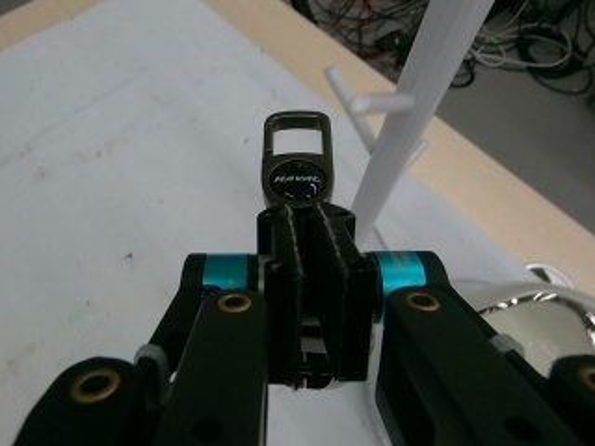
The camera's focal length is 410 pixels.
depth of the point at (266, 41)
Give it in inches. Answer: Roughly 18.1 inches from the viewpoint.
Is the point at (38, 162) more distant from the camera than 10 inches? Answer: Yes
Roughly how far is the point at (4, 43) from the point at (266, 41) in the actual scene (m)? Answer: 0.306 meters or so.
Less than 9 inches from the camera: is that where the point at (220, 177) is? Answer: No
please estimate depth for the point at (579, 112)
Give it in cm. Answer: Around 127.8 centimeters.
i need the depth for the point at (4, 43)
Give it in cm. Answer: Around 43.8 centimeters.
